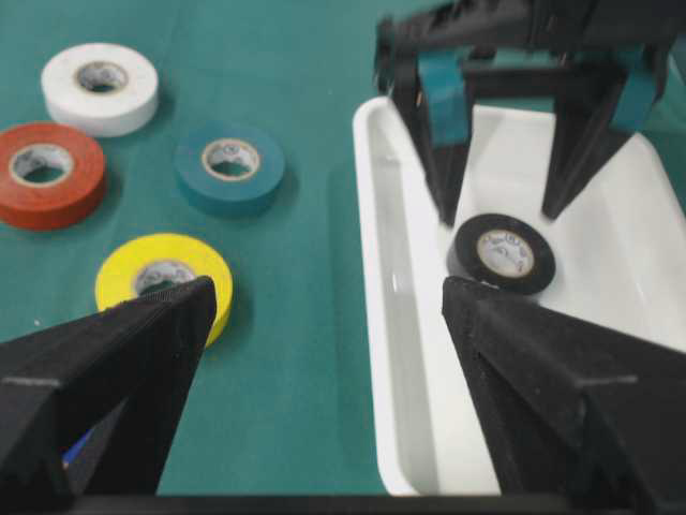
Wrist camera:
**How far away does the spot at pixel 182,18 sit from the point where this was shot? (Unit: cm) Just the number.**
55.6

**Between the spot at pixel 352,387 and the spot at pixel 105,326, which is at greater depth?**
spot at pixel 352,387

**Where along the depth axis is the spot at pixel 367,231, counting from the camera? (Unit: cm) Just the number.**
40.8

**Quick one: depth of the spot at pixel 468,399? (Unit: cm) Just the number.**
39.9

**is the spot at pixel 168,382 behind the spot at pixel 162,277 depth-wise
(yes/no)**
no

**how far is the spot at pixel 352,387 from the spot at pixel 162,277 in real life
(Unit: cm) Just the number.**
12.6

